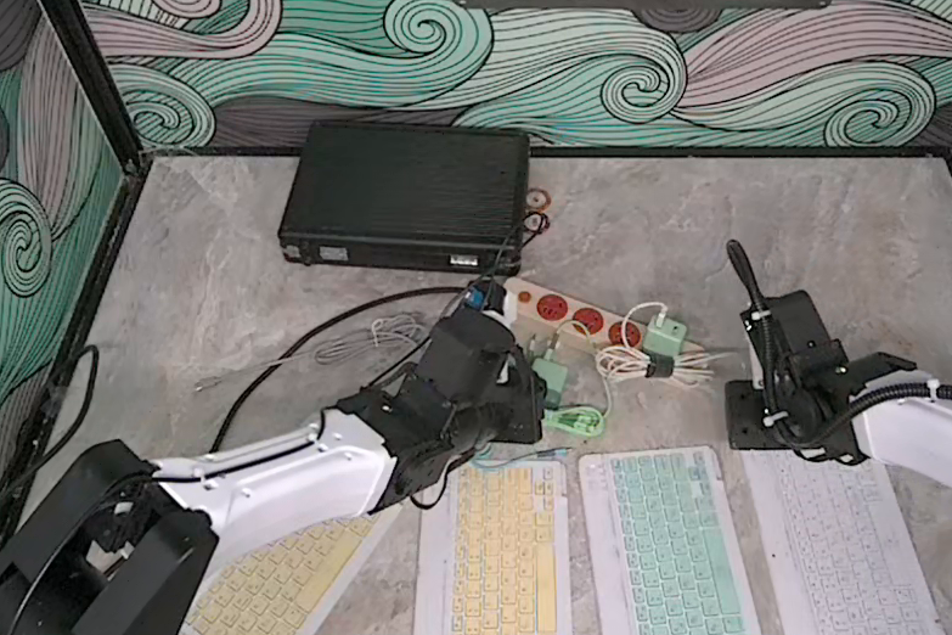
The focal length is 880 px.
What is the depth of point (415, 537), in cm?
88.5
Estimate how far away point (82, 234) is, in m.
1.157
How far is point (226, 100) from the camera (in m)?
1.213
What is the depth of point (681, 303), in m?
1.078
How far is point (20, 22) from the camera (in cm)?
101.9
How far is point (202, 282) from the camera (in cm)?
109.8
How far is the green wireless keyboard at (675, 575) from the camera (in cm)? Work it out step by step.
Real span ~ 14.8 cm
Edge pixels: (601, 586), (749, 564)
Span in the image = sqrt((749 - 601)**2 + (586 - 564)**2) = 150 px
Distance = focal length * real span / span in the image = 880 * 14.8 / 150 = 86.8 cm
